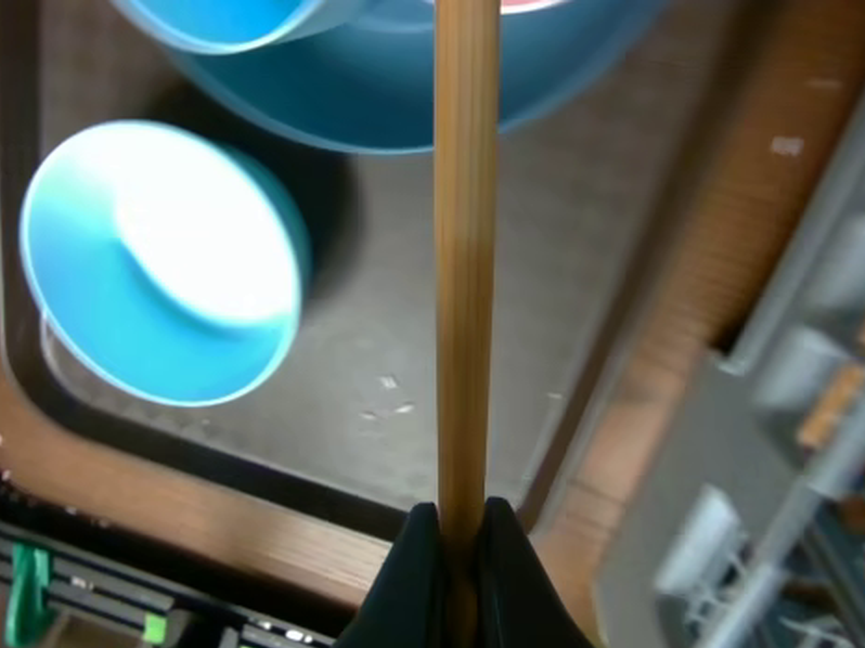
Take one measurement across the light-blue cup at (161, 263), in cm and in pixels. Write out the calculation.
True span ≈ 12.0 cm
Edges: (20, 216), (300, 310)
Span in pixels = √((300 - 20)² + (310 - 216)²) = 295 px
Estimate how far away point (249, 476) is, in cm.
33.4
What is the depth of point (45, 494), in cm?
37.2
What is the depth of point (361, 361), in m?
0.30
